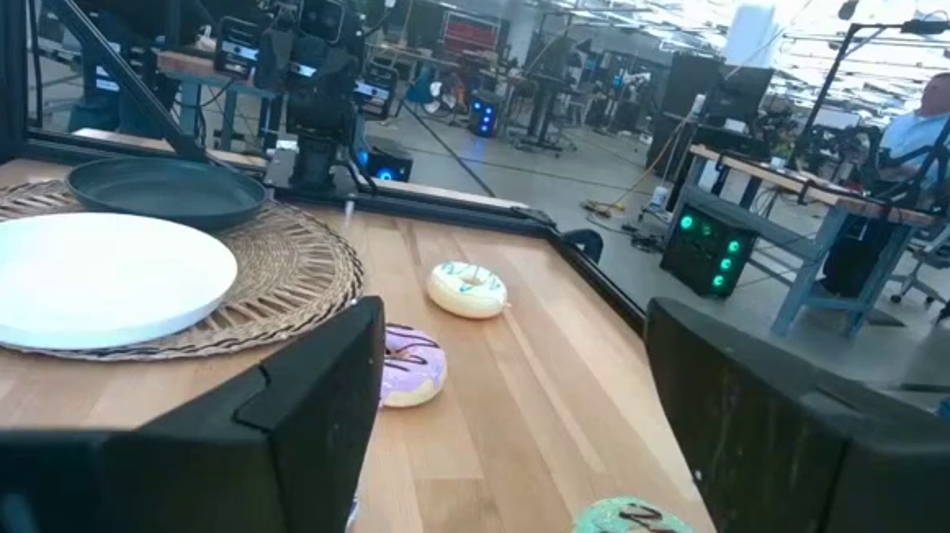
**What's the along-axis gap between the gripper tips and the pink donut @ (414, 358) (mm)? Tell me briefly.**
238 millimeters.

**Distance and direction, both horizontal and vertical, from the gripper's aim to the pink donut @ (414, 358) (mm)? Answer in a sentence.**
Translate 41 millimeters left and 165 millimeters down.

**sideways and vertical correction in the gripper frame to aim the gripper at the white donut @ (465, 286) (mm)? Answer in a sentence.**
It's 1 millimeter left and 180 millimeters down.

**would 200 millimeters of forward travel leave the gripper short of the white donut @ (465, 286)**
Yep.

